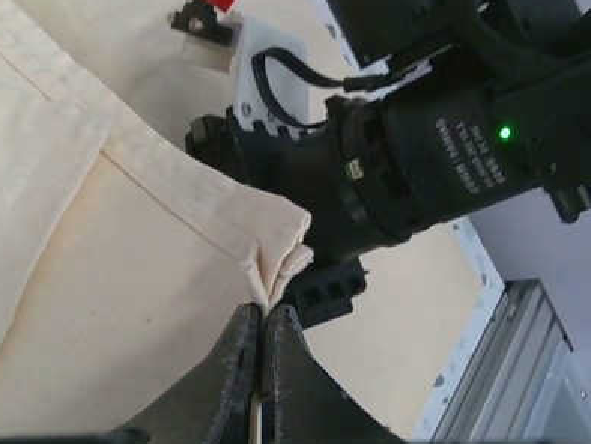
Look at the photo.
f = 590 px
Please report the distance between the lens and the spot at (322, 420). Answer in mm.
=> around 79 millimeters
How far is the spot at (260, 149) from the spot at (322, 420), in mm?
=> around 179 millimeters
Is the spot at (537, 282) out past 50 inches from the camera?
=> no
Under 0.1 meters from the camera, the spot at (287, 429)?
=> yes
